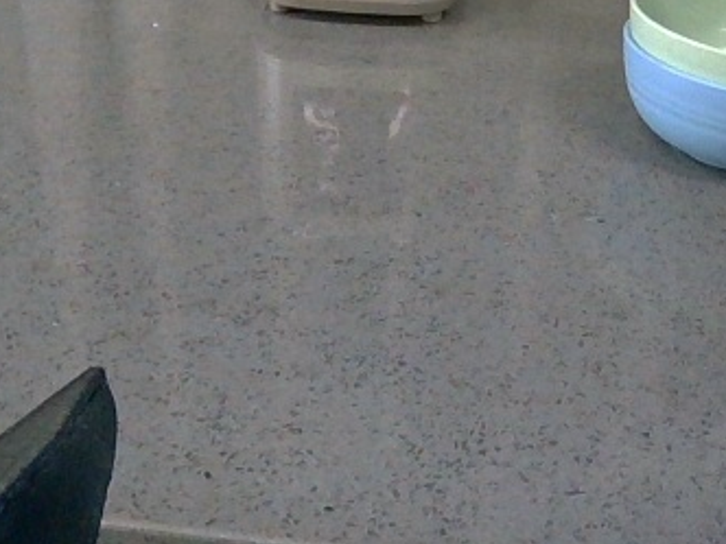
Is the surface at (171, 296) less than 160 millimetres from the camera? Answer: no
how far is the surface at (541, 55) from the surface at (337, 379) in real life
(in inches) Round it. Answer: 13 inches
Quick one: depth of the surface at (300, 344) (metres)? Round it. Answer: 0.33 metres
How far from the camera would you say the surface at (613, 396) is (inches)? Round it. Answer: 12 inches
